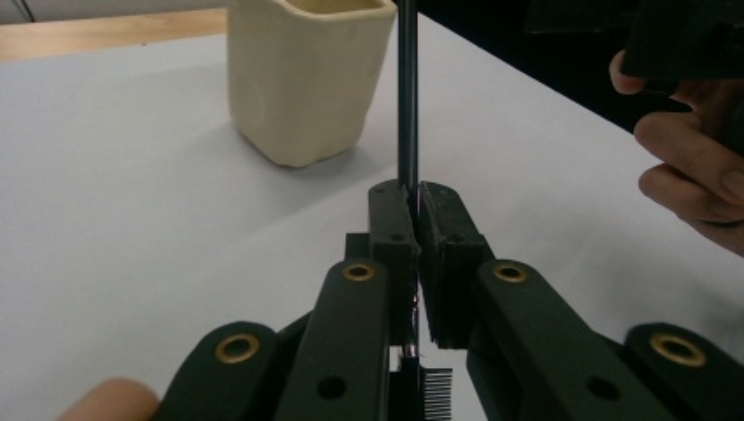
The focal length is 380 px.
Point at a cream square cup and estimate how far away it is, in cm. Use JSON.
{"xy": [306, 44], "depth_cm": 19.9}
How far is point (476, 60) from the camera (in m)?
0.49
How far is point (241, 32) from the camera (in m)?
0.22
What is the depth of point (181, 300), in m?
0.19
